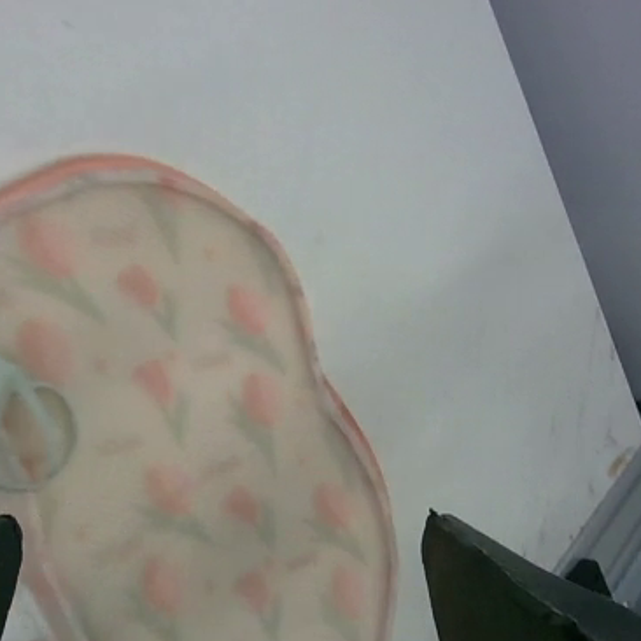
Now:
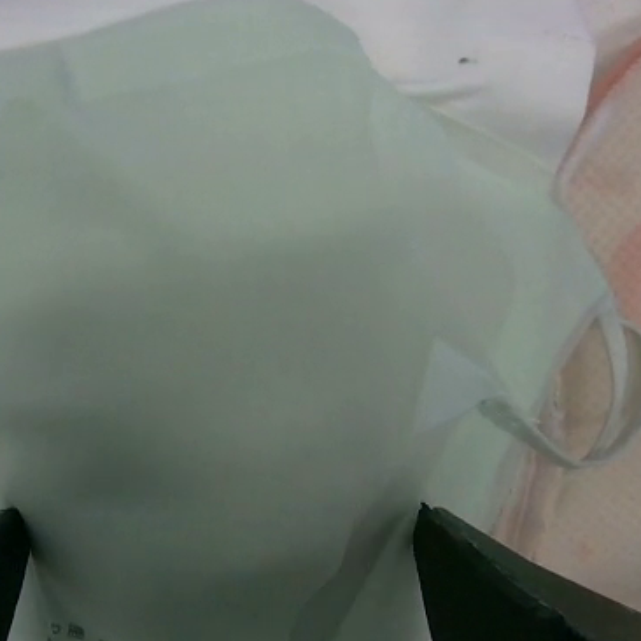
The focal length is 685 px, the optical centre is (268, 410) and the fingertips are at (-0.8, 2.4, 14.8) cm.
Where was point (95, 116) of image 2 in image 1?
out of view
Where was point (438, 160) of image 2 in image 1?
out of view
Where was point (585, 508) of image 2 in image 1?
[65, 508]
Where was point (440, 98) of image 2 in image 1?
out of view
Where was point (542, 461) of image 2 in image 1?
[17, 492]
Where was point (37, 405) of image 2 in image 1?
out of view
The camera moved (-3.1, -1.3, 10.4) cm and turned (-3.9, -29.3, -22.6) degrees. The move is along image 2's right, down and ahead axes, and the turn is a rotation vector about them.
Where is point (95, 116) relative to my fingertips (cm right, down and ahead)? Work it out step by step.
In image 1: out of view, so can't triangulate
Estimated depth ≈ 13.0 cm
Right of the camera = (x − centre x) × depth / focal length = (95 − 268) × 13.0 / 685 = -3.3 cm
Down from the camera = (y − centre y) × depth / focal length = (116 − 410) × 13.0 / 685 = -5.6 cm
From the fingertips = (right, down, depth) − fingertips = (-3.3, -5.6, 13.0) − (-0.8, 2.4, 14.8) = (-2.5, -8.0, -1.8) cm
Between the fingers? no
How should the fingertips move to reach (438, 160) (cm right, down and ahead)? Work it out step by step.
In image 1: out of view, so can't triangulate
Estimated depth ≈ 14.5 cm
Right of the camera = (x − centre x) × depth / focal length = (438 − 268) × 14.5 / 685 = 3.6 cm
Down from the camera = (y − centre y) × depth / focal length = (160 − 410) × 14.5 / 685 = -5.3 cm
From the fingertips = (right, down, depth) − fingertips = (3.6, -5.3, 14.5) − (-0.8, 2.4, 14.8) = (4.4, -7.7, -0.3) cm
Between the fingers? no
